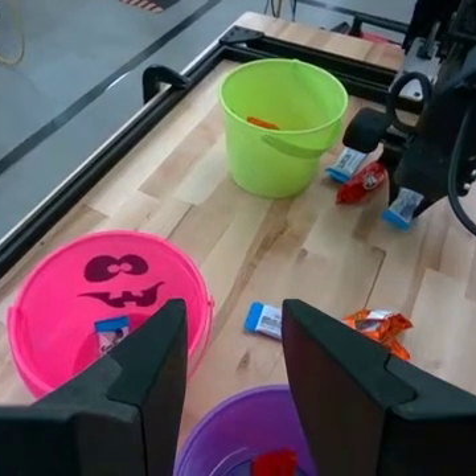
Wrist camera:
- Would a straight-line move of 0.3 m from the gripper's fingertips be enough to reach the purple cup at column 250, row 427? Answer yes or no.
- yes
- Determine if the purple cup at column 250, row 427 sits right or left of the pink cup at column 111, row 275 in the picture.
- right
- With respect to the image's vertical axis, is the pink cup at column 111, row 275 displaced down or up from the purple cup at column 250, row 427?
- up
